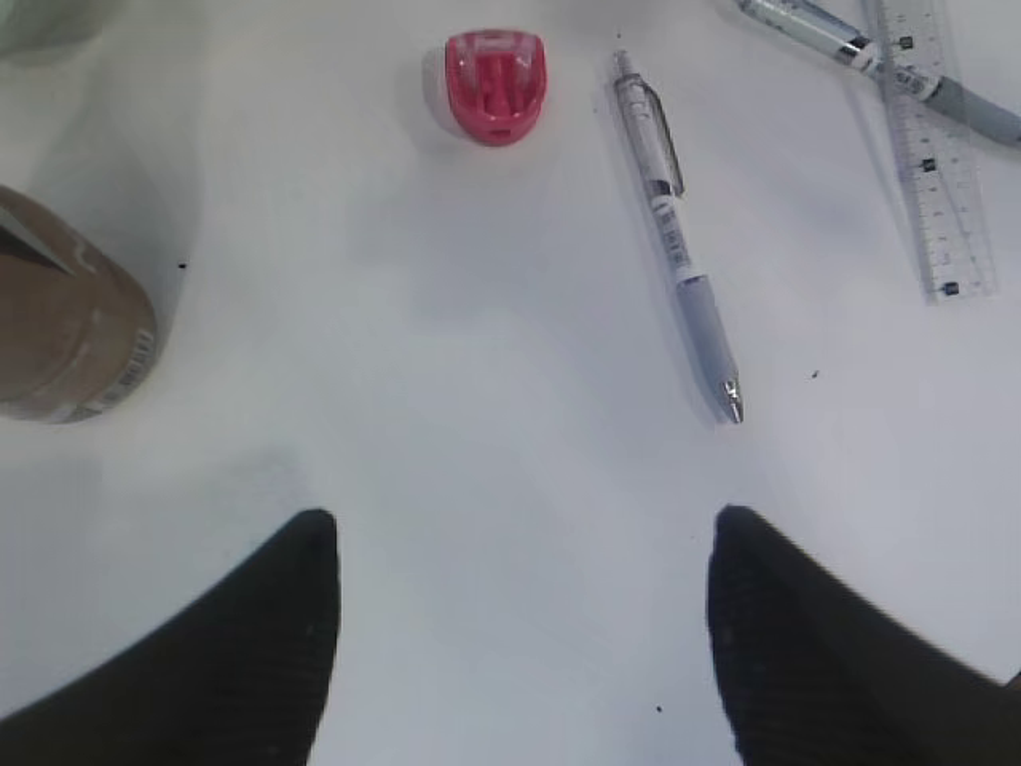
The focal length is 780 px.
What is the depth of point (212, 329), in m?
0.277
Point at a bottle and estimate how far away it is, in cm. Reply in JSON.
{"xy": [75, 318], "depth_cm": 21.0}
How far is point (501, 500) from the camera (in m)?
0.278
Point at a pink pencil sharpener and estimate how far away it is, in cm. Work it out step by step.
Pixel: (495, 64)
Endpoints: (447, 88), (546, 88)
Apparent size = 546 - 447 = 99 px
Physical size ~ 3.6 cm
Depth = focal length * physical size / apparent size = 780 * 3.6 / 99 = 28.4 cm
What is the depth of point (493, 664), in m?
0.269
